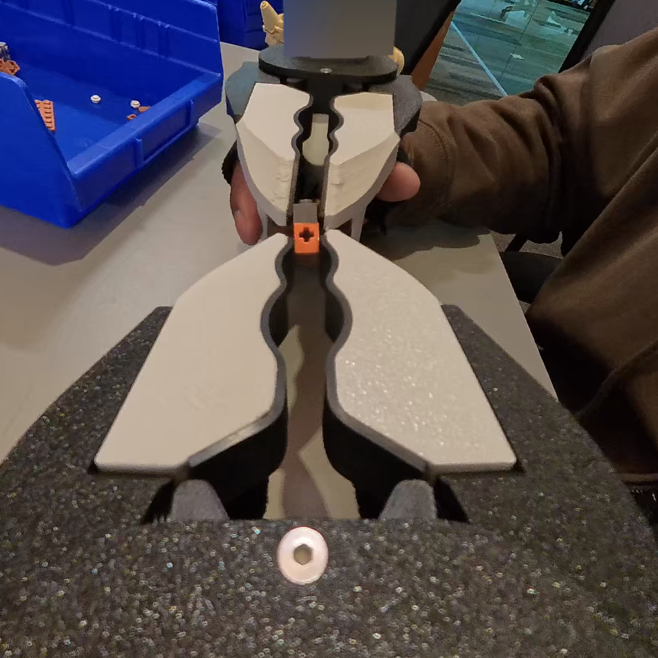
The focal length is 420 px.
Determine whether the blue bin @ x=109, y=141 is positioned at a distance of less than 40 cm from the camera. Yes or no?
Yes.
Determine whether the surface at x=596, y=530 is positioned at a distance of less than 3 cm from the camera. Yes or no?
No.
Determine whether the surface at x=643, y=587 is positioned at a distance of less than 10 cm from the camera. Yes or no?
Yes.
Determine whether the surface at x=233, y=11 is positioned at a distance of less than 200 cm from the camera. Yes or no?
Yes.
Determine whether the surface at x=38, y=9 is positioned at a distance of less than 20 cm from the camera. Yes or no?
No.
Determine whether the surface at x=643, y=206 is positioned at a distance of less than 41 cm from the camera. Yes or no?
Yes.
